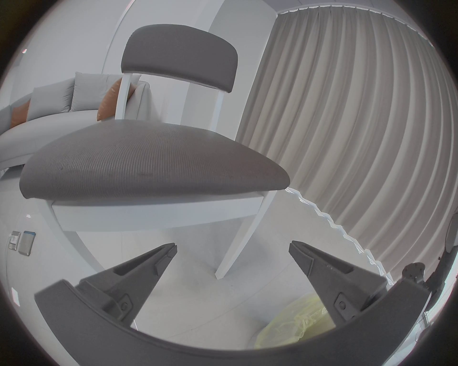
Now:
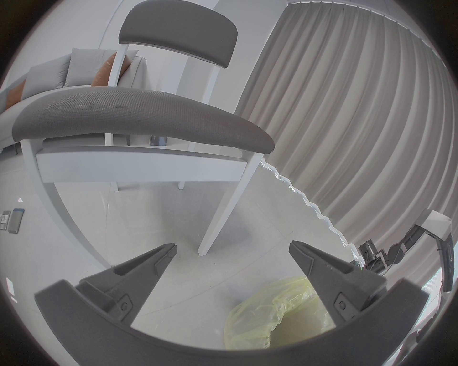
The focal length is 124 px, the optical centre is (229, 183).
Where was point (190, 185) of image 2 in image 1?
hidden
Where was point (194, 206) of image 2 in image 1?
[208, 229]
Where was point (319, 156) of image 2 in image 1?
[326, 166]
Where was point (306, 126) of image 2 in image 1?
[310, 137]
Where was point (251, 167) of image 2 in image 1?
[267, 200]
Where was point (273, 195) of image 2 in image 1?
[285, 210]
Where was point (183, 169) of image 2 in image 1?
[206, 213]
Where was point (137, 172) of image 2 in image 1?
[164, 222]
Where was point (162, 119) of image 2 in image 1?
[190, 181]
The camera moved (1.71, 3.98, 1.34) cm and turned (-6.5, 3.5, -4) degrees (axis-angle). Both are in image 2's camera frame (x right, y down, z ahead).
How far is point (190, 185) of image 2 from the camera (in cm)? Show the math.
Same point in image 1: hidden, so can't triangulate
Depth ≈ 72.4 cm
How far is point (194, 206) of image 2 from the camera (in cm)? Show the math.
Same point in image 1: (208, 229)
Lens distortion: small
Without the rotation = (208, 229) rotated by (6.5, -3.5, 4) degrees = (198, 212)
Disparity in y = 212 - 206 = 6 px, too small to triangulate
Depth ≈ 60.3 cm
